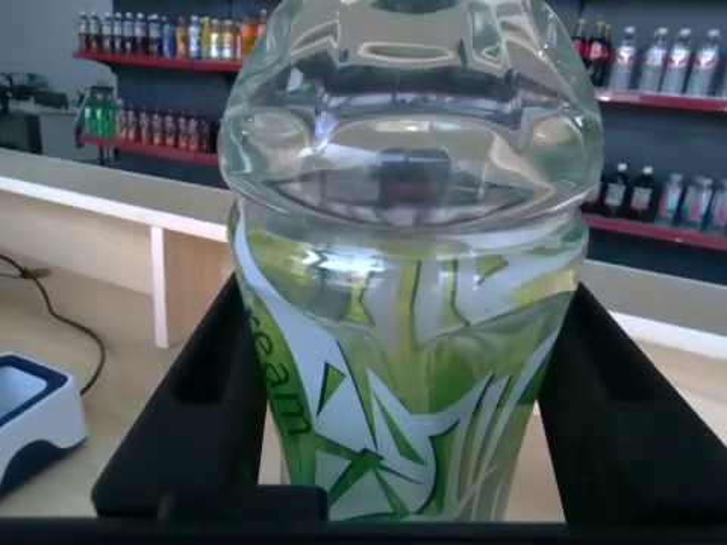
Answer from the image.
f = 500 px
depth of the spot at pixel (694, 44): 1.442 m
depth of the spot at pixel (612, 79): 1.547 m
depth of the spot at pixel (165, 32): 2.031 m
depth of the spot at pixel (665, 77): 1.477 m
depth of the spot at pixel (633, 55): 1.496 m
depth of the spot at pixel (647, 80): 1.497 m
